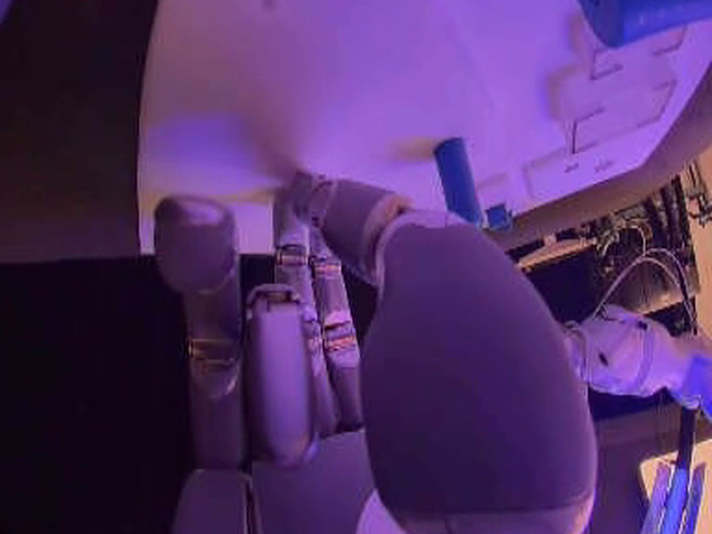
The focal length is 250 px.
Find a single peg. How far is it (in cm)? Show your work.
Location: (460, 178)
Edge pixels: (441, 188), (474, 180)
Apparent size = √((474 − 441)² + (188 − 180)²) = 34 px
Physical size ≈ 1.6 cm
Distance from the camera = focal length × physical size / apparent size = 250 × 1.6 / 34 = 11.8 cm
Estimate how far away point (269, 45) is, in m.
0.06
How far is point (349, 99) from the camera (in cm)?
9.1
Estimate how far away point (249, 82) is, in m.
0.07
